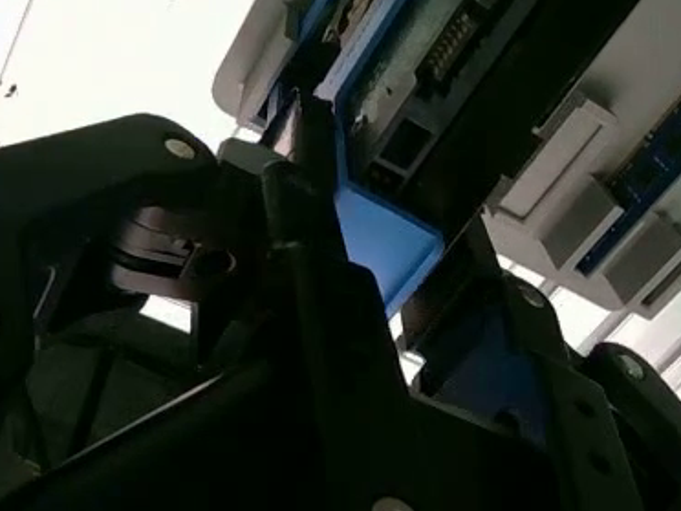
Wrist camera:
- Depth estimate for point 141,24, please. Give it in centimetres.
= 25.8
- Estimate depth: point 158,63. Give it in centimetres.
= 26.6
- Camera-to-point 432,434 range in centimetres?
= 8.7
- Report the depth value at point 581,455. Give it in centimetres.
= 8.6
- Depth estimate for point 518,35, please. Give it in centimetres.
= 10.6
